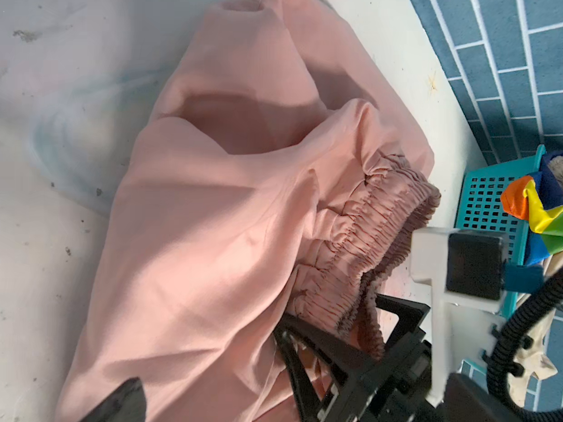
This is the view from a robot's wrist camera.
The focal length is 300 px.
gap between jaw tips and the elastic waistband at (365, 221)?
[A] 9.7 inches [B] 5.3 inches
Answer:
B
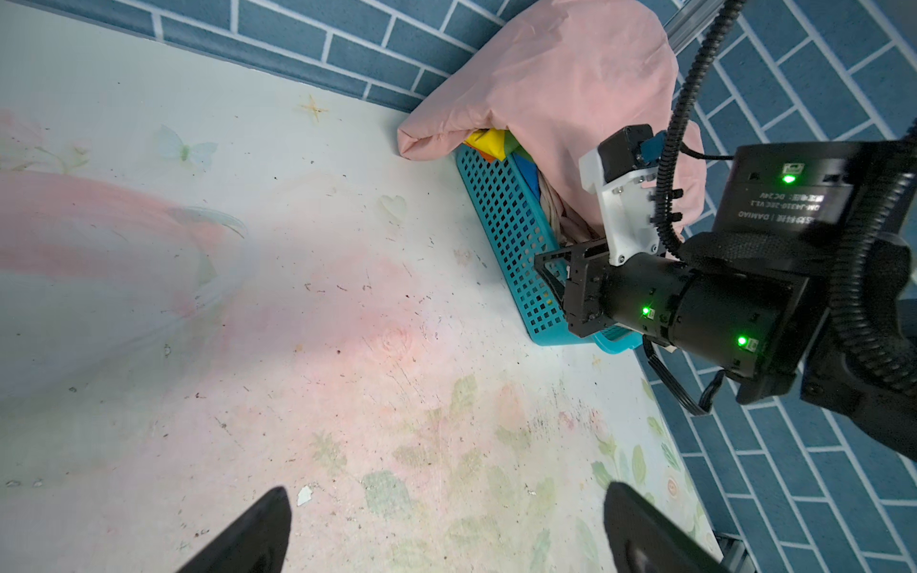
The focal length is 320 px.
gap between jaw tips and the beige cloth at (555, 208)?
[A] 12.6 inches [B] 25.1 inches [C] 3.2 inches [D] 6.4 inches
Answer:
A
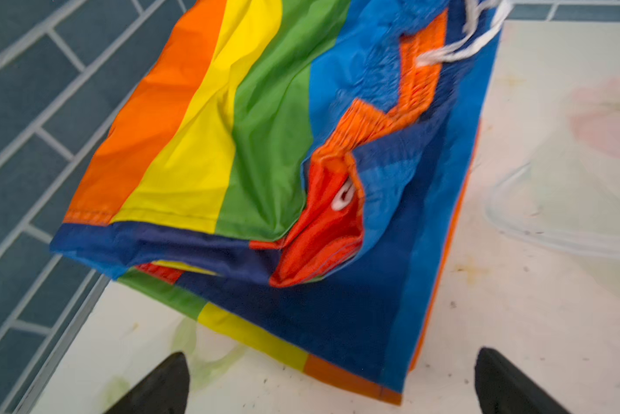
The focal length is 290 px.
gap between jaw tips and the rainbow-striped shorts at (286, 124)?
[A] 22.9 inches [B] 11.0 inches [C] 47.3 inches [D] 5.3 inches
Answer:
D
